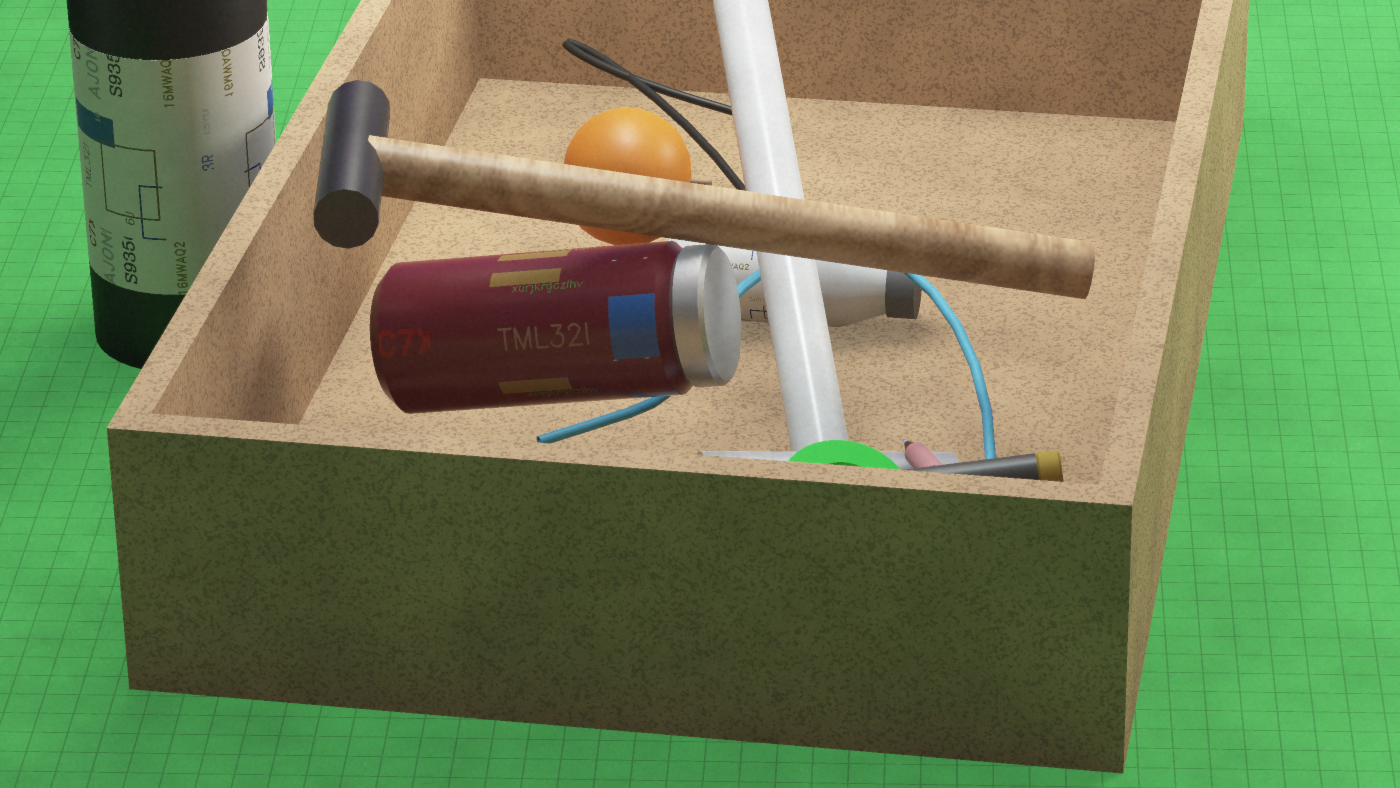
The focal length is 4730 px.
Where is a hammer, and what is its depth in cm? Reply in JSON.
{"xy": [662, 208], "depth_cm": 197.9}
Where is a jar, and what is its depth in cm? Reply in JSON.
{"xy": [555, 326], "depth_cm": 198.3}
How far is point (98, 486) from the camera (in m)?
2.05
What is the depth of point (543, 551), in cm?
183.4
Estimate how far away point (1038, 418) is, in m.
2.08
